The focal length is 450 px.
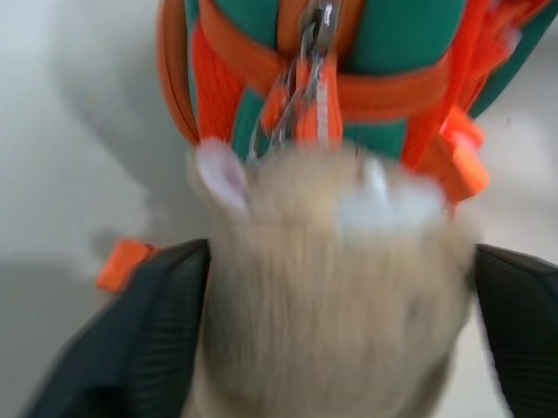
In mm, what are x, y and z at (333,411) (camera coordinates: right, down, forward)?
(10, 38, 80)

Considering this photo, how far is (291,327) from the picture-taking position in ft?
0.26

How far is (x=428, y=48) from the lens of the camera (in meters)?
0.10

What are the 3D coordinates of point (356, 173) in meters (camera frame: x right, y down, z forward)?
(0.015, -0.007, 0.088)

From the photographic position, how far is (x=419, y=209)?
8.7 cm

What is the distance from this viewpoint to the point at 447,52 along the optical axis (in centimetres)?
10.7

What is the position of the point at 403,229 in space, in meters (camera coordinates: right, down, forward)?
(0.024, 0.004, 0.083)

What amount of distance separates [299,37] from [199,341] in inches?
2.69

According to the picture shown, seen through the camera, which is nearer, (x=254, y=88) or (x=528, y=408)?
(x=528, y=408)

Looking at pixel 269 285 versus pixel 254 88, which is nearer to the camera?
pixel 269 285

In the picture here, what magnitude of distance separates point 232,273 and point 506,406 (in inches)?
2.33

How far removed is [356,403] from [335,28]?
7.8 centimetres

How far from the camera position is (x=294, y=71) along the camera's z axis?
0.10 m

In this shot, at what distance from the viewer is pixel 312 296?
7.8 cm

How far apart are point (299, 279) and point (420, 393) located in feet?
0.12

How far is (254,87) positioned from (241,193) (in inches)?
1.47

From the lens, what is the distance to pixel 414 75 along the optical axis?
4.14 inches

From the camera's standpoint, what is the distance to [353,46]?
102 mm

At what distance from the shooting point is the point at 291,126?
3.83 inches
